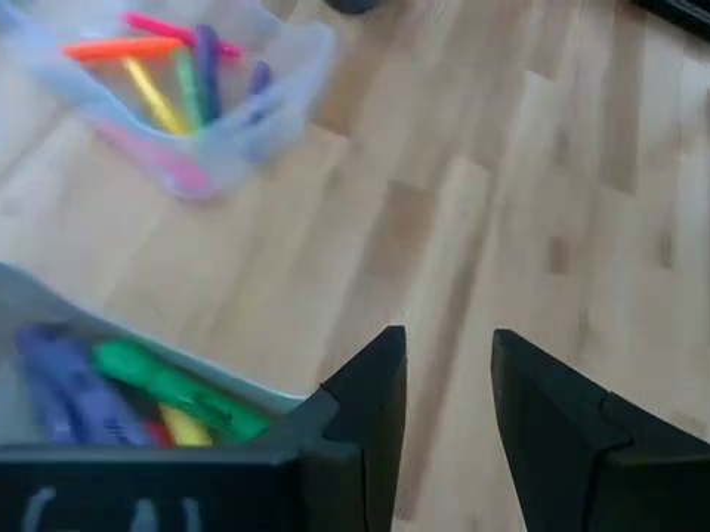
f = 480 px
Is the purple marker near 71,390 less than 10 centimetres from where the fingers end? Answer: no
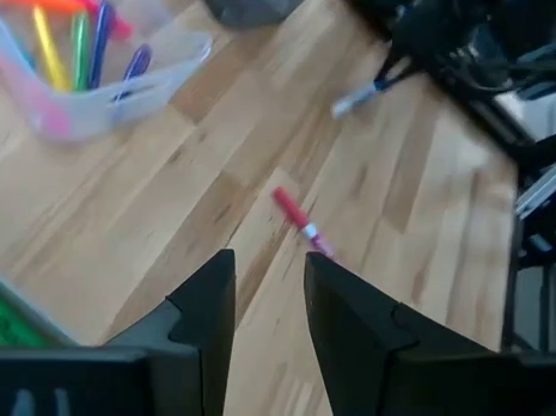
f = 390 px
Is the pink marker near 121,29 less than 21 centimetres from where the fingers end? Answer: no
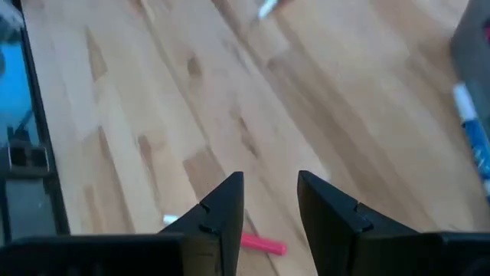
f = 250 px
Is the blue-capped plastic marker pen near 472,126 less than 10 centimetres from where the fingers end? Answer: no
